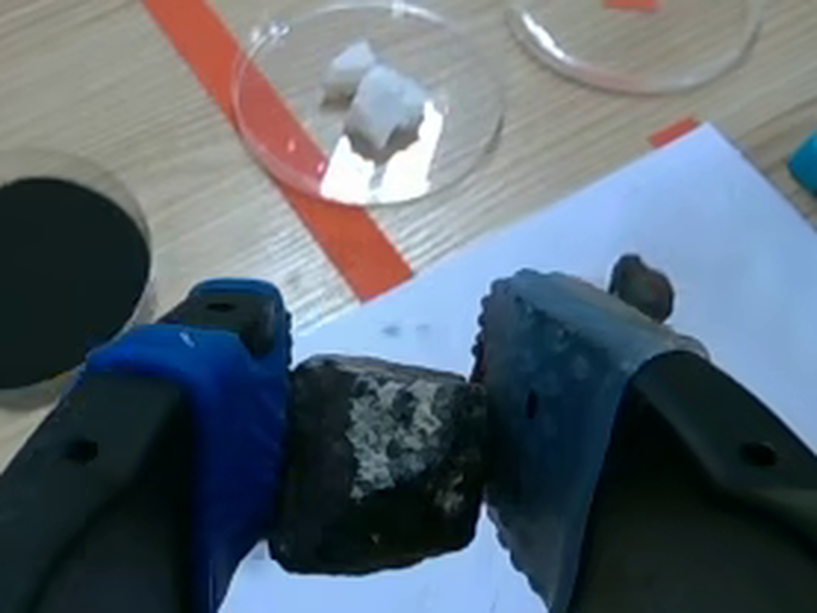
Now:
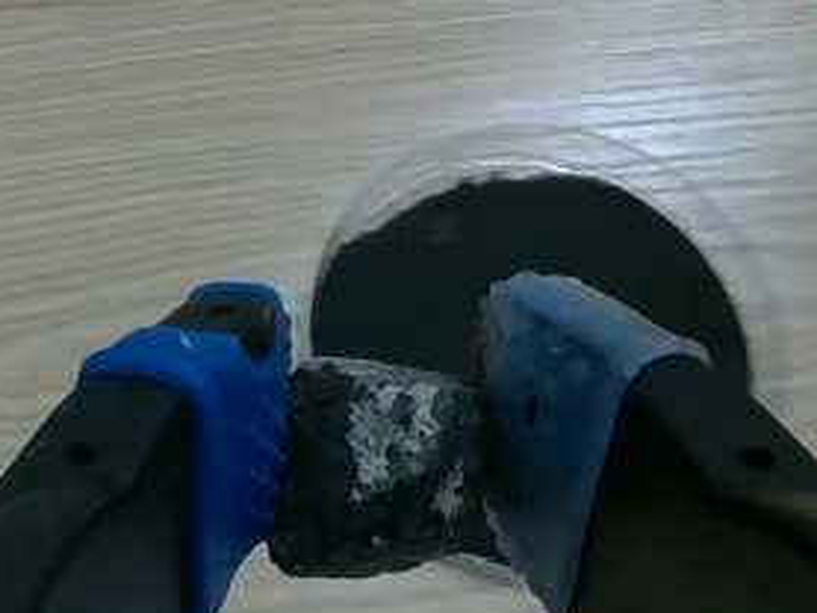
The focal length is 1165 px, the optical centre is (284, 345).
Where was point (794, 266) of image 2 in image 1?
[162, 181]
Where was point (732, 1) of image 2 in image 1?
[94, 51]
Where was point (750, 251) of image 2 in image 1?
[136, 183]
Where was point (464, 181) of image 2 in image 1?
out of view
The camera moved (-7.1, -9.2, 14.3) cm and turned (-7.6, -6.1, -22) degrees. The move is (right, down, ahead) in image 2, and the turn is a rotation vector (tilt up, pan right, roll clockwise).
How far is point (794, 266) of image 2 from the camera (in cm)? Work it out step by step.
Same point in image 1: (162, 181)
Lens distortion: small
With the camera's turn undone = (162, 181) rotated by (7.6, 6.1, 22) degrees = (384, 12)
Shift in x = 384 − 794 = -410 px
Pixels from centre = 384 − 284 = 100 px
Depth = (focal length × move right − pixels from centre × move ahead) ÷ shift = (1165 × (-7.1) − 100 × 14.3) ÷ (-410) = (-8271.5 − 1430) ÷ (-410) = -9701.5 ÷ (-410) = 23.7 cm
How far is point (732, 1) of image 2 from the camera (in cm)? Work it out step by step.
Same point in image 1: (94, 51)
Lens distortion: small
With the camera's turn undone = (94, 51) rotated by (7.6, 6.1, 22) degrees = (369, -143)
Shift in x = 369 − 732 = -363 px
Pixels from centre = 369 − 284 = 85 px
Depth = (focal length × move right − pixels from centre × move ahead) ÷ shift = (1165 × (-7.1) − 85 × 14.3) ÷ (-363) = (-8271.5 − 1215.5) ÷ (-363) = -9487 ÷ (-363) = 26.1 cm
